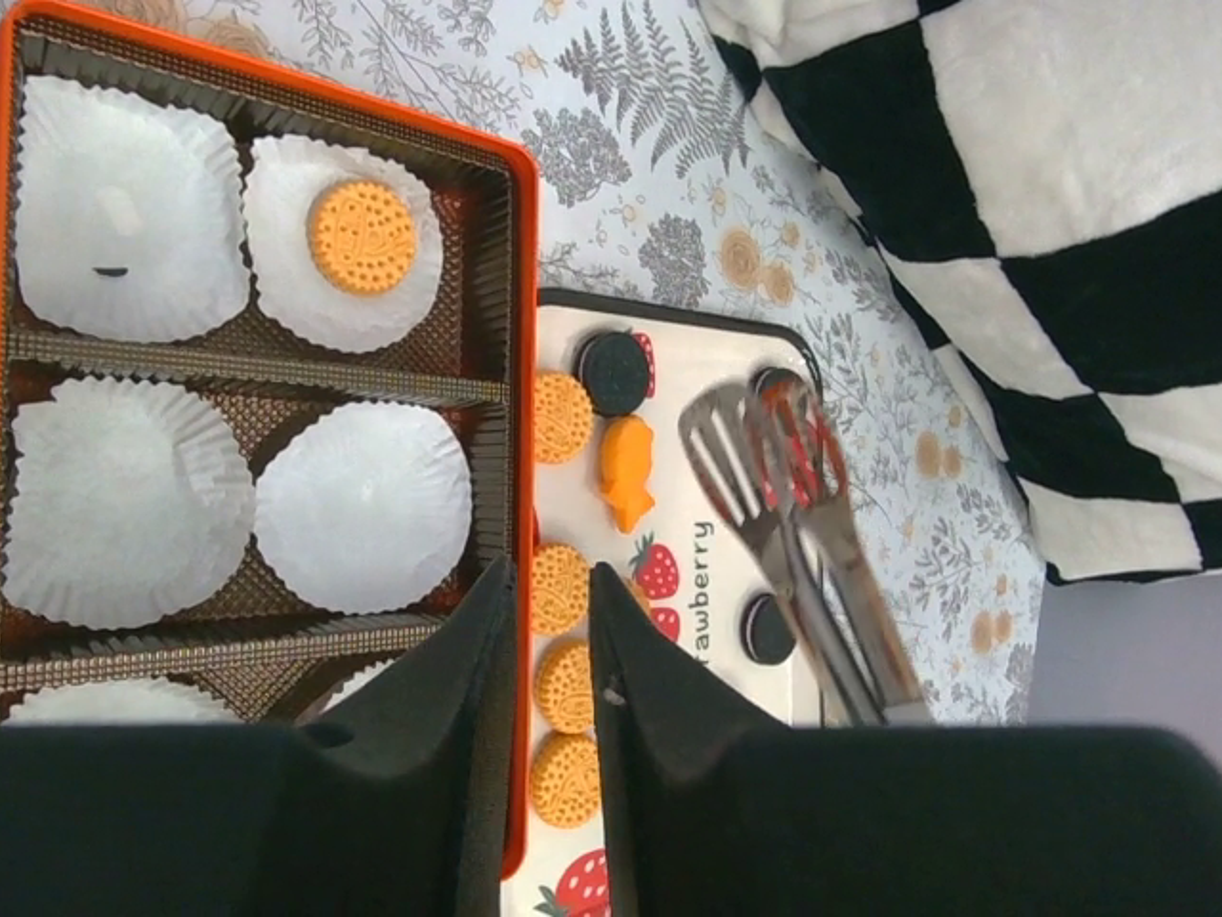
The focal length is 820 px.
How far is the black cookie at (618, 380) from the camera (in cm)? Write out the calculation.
Actual size: about 4.5 cm
Edge pixels: (596, 337), (634, 410)
Size in pixels = sqrt((634 - 596)^2 + (410 - 337)^2) = 82 px
Depth = focal length * actual size / size in pixels = 820 * 4.5 / 82 = 45.0 cm
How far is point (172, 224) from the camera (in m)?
0.321
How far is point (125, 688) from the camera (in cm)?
28.5
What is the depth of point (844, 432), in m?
0.599
